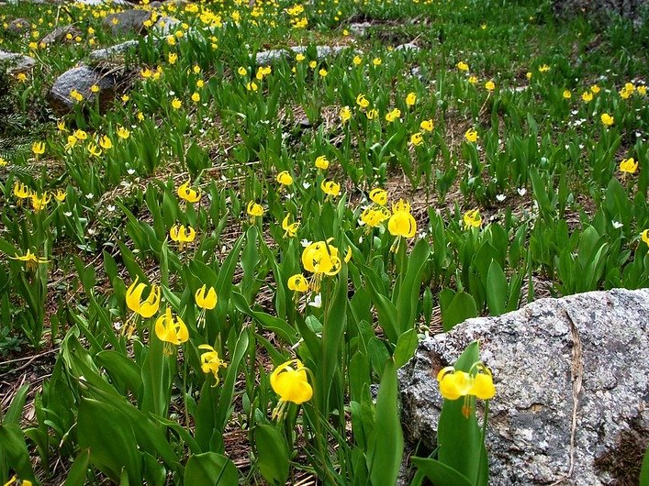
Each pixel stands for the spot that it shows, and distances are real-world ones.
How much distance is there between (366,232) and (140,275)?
104 centimetres

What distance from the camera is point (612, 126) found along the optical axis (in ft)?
14.9

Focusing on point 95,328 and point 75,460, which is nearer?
point 75,460

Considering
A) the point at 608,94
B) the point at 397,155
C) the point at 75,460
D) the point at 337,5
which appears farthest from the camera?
the point at 337,5

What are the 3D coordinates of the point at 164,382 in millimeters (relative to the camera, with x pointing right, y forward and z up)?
(-454, 1575, -397)

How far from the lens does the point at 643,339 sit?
1.46 m

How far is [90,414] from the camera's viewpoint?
1.25 meters

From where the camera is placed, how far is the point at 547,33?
7451 millimetres

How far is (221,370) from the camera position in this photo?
1.67 meters

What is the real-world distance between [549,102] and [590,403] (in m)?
4.19

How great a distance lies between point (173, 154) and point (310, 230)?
201 centimetres

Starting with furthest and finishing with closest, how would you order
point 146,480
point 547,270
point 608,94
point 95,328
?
point 608,94 → point 547,270 → point 95,328 → point 146,480

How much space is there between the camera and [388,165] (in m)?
4.18

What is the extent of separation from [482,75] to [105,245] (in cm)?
466

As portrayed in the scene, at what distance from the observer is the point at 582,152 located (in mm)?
4190

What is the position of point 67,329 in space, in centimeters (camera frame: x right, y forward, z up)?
(-108, 233, -36)

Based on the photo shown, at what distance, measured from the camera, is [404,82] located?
5.39 metres

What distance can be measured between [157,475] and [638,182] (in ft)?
10.7

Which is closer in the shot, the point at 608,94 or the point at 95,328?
the point at 95,328

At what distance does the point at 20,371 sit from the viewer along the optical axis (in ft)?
7.00

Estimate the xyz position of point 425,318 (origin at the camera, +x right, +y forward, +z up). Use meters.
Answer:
(0.38, 2.13, -0.29)

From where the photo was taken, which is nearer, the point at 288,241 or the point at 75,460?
the point at 75,460

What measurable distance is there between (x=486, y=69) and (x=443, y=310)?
4949 millimetres
